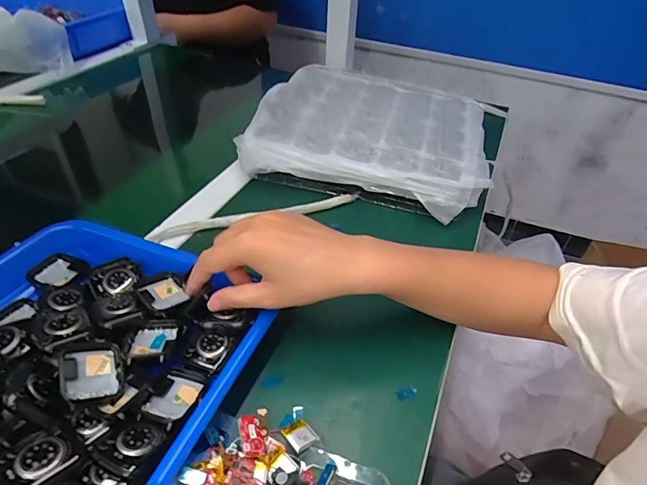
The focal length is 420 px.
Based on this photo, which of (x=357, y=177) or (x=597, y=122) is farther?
(x=597, y=122)

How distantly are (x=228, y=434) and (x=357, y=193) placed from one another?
0.302 metres

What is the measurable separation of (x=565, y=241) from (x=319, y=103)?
0.972m

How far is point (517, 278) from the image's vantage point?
337mm

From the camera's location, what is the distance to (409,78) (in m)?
1.092

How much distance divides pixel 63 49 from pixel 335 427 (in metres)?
0.766

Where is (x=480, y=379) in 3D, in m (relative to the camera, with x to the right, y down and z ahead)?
(0.244, 0.213, 0.635)

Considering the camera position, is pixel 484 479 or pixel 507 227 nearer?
pixel 484 479

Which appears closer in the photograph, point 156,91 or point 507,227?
point 156,91

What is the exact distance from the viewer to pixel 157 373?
1.029ft

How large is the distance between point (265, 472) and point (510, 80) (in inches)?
38.40

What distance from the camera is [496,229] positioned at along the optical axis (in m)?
1.231

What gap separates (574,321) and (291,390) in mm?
224

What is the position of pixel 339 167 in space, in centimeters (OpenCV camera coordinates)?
(1.9, -8.7, 48.7)

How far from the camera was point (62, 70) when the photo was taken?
0.725m

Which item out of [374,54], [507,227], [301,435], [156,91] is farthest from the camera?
[507,227]

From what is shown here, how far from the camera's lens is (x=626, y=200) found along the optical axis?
1.064 meters

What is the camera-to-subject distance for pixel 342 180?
49.6 centimetres

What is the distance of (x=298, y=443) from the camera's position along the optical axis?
287mm

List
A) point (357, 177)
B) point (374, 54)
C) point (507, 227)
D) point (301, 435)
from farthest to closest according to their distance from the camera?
point (507, 227), point (374, 54), point (357, 177), point (301, 435)

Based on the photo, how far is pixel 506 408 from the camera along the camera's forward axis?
625 millimetres

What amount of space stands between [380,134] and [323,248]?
280mm

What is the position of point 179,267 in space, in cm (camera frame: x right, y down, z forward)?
(-12.8, 2.2, 38.7)
